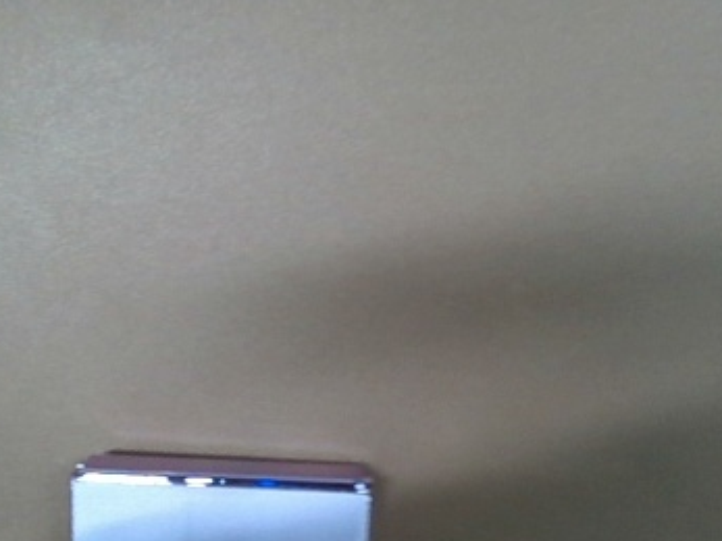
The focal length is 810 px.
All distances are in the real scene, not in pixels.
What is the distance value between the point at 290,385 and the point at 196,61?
0.084 metres

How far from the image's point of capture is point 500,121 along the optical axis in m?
0.202

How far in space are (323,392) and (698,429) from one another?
9.4cm

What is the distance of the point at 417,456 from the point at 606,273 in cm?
6.5

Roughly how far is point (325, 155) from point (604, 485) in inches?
4.31

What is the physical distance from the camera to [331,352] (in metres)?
0.205

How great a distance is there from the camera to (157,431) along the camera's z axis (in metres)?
0.206

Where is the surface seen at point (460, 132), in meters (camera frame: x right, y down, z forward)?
(0.024, -0.033, 0.202)

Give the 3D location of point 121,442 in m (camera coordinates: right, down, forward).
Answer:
(-0.063, 0.045, 0.206)

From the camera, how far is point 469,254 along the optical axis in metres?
0.204

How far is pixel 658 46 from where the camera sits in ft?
0.661

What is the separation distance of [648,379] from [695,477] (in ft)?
0.093

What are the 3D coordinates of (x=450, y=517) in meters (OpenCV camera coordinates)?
(0.023, 0.064, 0.209)

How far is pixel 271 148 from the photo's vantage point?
20.1 centimetres

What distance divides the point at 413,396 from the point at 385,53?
0.085 m

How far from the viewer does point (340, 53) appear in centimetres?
20.0

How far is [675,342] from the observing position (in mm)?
206

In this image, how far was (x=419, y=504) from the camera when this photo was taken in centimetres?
20.9
